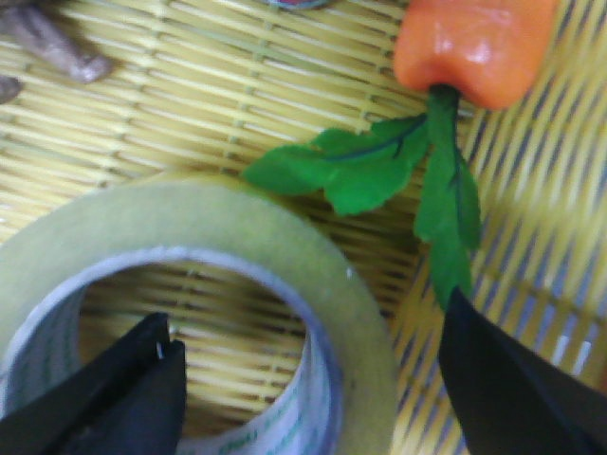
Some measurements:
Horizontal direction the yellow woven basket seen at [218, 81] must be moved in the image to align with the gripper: right.
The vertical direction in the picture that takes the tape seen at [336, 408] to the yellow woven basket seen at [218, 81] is up.
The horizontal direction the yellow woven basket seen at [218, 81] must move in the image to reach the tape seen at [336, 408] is right.
